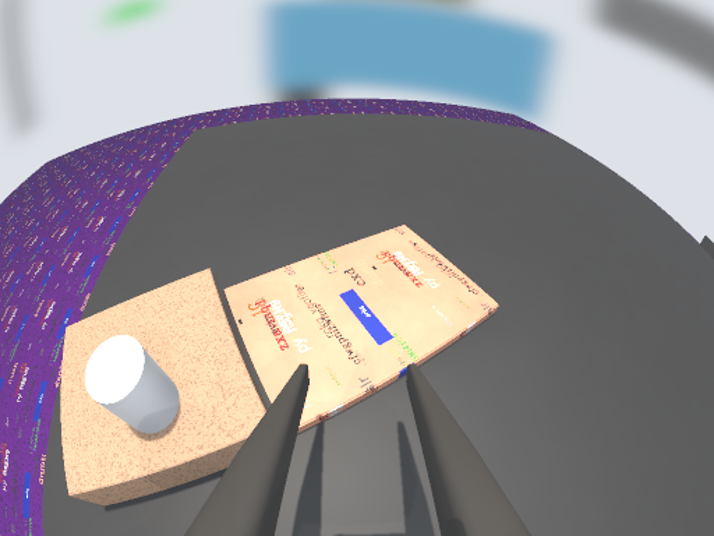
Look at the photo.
Find the depth of the surface at (564, 381).
Around 17.3 cm
What is the distance between the camera and the box at (198, 376)?
Around 13.4 cm
Let me check the distance from the box at (198, 376) to the book at (354, 317).
Around 11.1 cm
So which is further, the cylinder at (131, 384) or the book at (354, 317)?
The book
